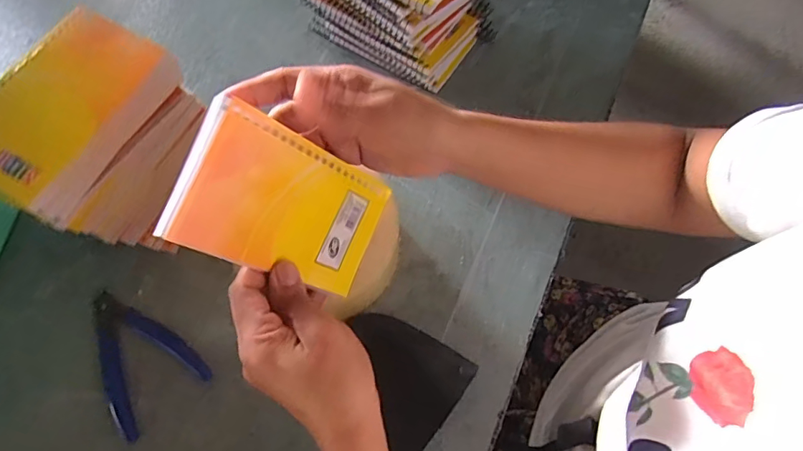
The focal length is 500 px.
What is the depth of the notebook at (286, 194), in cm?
29.9
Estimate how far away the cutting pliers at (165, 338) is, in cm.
38.7
